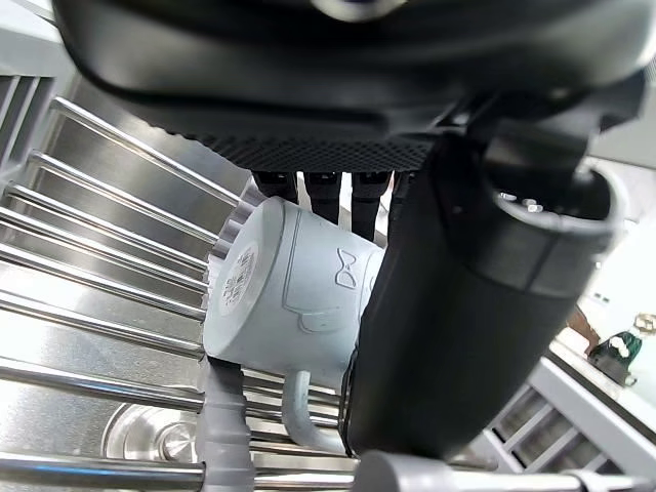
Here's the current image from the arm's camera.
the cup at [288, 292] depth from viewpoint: 0.091 m.
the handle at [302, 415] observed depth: 0.100 m.
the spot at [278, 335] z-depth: 0.093 m.
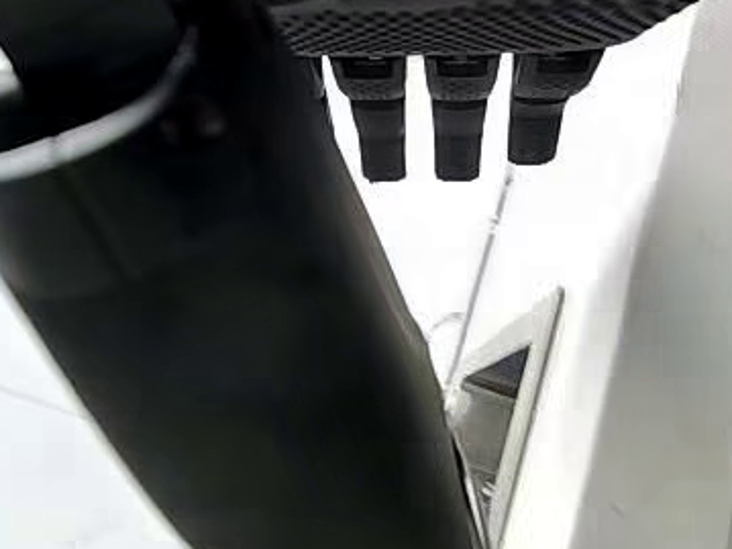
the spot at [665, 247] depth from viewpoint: 0.163 m.
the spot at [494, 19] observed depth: 0.073 m.
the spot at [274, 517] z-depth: 0.074 m.
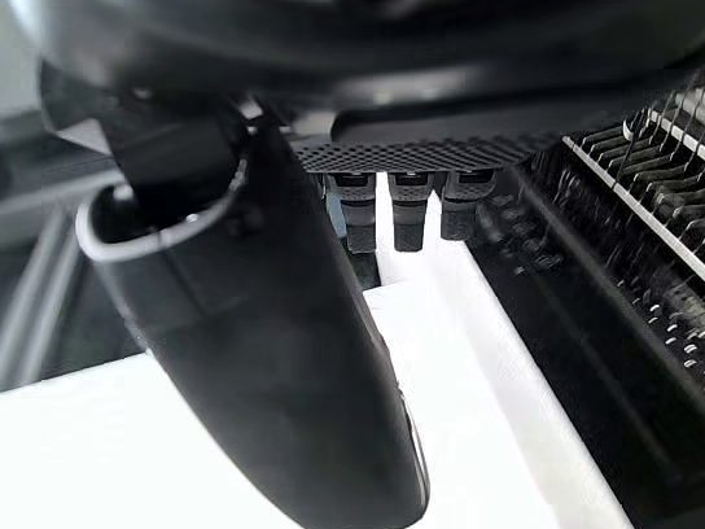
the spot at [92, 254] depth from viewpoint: 0.051 m.
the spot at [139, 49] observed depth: 0.046 m.
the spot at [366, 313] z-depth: 0.071 m.
